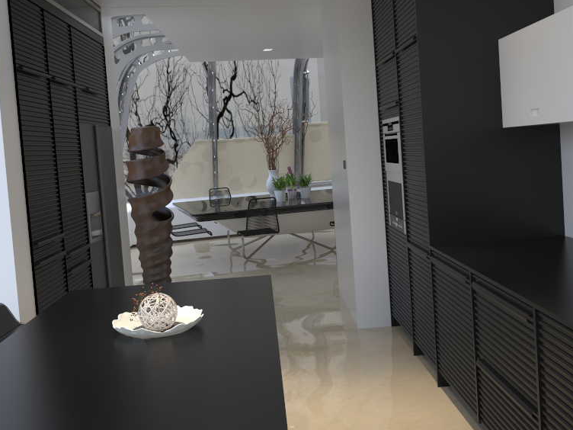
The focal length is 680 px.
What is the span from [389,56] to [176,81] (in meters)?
7.33

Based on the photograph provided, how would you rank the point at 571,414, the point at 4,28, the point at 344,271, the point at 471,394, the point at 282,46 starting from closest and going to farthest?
the point at 571,414 → the point at 471,394 → the point at 4,28 → the point at 344,271 → the point at 282,46

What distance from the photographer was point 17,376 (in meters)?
2.07

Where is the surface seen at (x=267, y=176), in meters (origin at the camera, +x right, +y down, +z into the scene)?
(-0.34, -0.71, 12.43)

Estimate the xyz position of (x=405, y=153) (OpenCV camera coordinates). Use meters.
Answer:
(0.80, -0.41, 4.50)

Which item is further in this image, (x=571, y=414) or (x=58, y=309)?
(x=58, y=309)

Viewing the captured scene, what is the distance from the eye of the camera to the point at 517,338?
272 centimetres

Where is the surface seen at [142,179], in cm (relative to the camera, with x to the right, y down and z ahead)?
(-151, -37, 709)

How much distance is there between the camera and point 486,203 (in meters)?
4.00

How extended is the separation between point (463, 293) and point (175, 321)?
5.06 ft

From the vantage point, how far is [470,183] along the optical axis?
13.1 feet

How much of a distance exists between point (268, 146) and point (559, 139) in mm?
5980

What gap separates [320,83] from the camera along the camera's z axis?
1214 cm

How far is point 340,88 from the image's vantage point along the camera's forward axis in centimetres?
537

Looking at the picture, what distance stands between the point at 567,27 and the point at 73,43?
3691mm

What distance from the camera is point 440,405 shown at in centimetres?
381

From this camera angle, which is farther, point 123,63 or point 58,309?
point 123,63

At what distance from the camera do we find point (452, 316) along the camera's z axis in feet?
12.1

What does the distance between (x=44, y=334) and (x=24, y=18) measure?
8.07 feet

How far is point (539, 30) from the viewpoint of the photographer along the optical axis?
334cm

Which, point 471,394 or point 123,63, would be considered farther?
point 123,63

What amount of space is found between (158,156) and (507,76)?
4252mm

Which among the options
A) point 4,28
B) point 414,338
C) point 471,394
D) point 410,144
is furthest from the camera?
point 414,338
